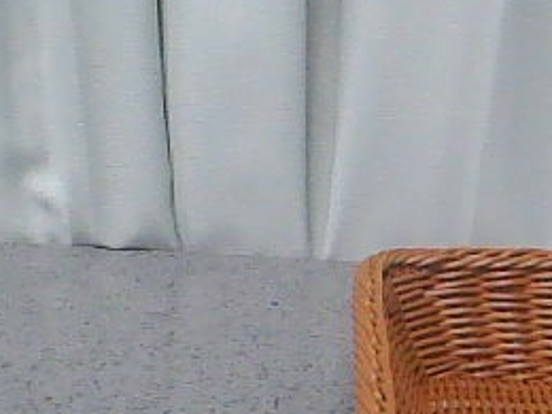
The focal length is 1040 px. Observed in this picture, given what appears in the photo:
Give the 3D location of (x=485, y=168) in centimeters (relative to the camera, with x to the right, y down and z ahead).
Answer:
(12.7, -2.4, 62.8)

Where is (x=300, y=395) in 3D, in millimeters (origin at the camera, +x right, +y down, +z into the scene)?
(11, 90, 500)

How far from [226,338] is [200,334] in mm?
14

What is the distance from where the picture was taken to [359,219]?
0.653m

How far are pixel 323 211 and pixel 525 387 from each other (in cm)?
20.9

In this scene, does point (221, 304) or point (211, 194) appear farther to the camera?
point (211, 194)

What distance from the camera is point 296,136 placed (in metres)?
0.631

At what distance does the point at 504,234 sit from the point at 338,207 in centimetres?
10.6

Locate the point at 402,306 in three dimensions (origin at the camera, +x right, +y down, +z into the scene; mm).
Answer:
(59, 47, 488)

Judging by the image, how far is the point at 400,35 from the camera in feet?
1.986

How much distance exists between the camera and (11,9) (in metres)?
0.628

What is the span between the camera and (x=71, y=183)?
656 mm

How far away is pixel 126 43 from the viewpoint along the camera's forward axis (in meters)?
0.616

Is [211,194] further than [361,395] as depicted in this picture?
Yes

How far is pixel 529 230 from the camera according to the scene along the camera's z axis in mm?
647

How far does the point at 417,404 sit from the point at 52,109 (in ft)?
0.973

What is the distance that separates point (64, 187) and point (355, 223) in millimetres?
175

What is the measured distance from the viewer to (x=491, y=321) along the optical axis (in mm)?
497

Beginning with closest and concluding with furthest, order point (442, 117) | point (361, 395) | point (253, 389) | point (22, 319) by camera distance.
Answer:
1. point (361, 395)
2. point (253, 389)
3. point (22, 319)
4. point (442, 117)

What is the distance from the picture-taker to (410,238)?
655 millimetres

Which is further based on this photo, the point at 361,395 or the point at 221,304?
the point at 221,304

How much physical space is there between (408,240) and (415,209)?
2.2cm

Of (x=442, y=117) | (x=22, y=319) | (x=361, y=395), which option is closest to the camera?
(x=361, y=395)
